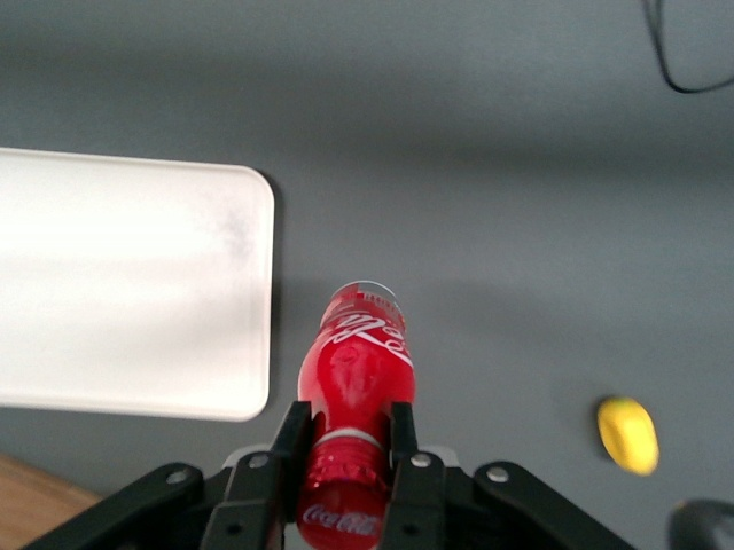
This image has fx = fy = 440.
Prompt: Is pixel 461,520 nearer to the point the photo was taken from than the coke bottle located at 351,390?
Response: Yes.

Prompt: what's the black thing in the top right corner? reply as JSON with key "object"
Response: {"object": "cable"}

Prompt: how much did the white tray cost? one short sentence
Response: The photo doesn't show what the tray cost, so I can't tell.

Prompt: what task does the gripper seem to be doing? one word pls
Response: Grasping

